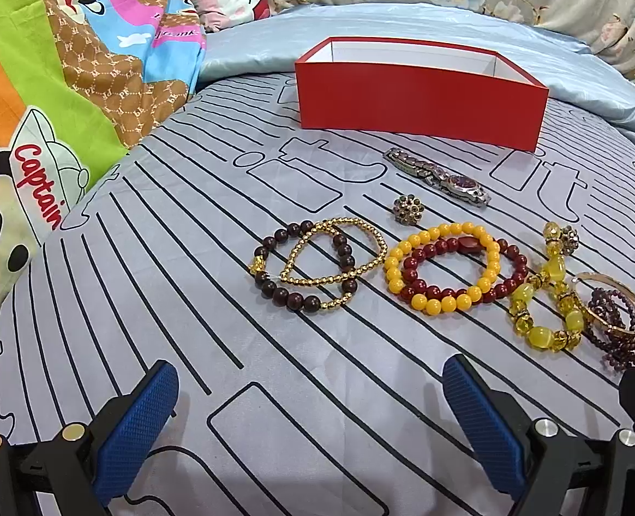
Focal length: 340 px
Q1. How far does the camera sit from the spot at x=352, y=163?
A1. 24.7 cm

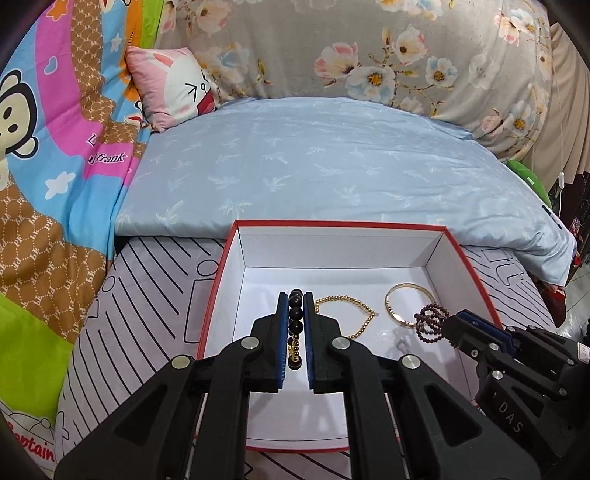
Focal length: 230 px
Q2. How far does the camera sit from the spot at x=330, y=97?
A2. 83.4 cm

